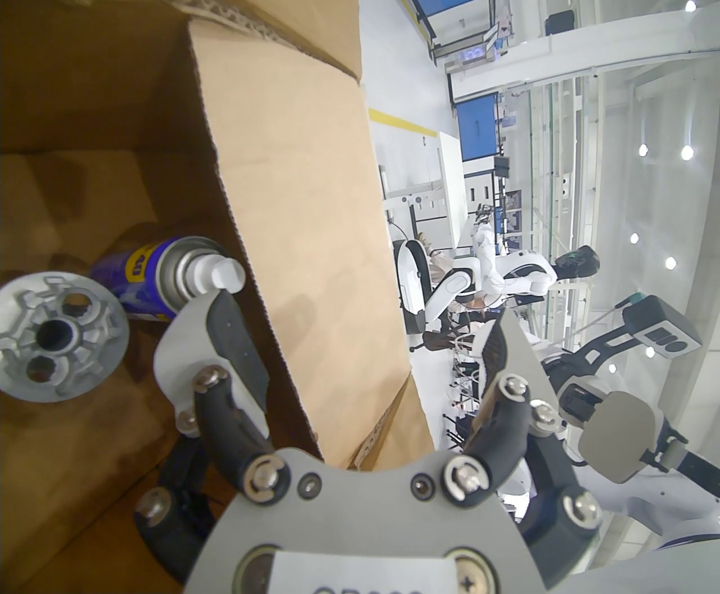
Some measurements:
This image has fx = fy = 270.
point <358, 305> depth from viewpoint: 18.2 centimeters
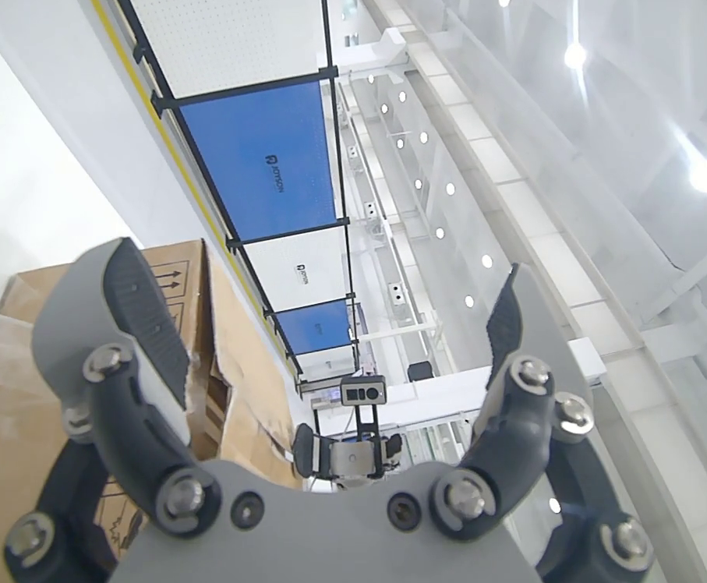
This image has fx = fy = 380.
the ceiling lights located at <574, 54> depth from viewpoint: 466.3 centimeters
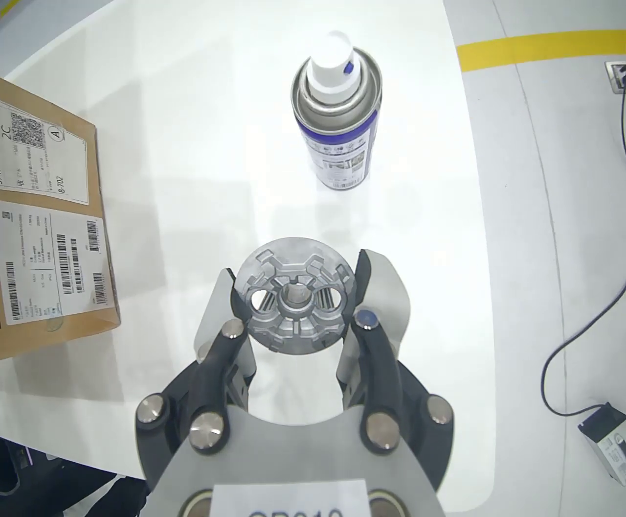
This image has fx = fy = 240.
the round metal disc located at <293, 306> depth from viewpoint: 10.7 centimeters
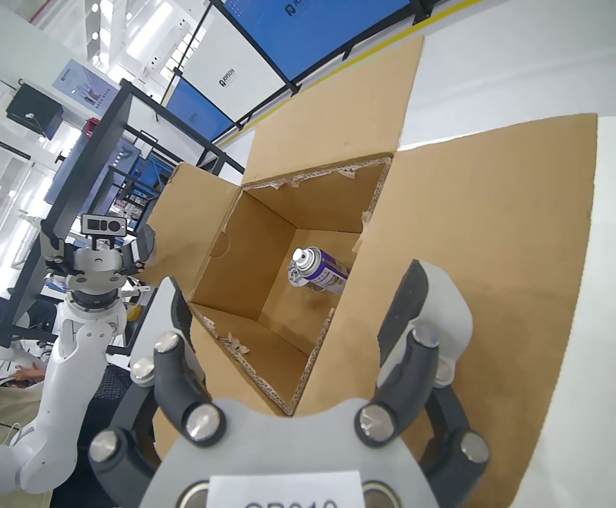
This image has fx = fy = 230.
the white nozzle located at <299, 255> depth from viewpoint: 29.7 centimeters
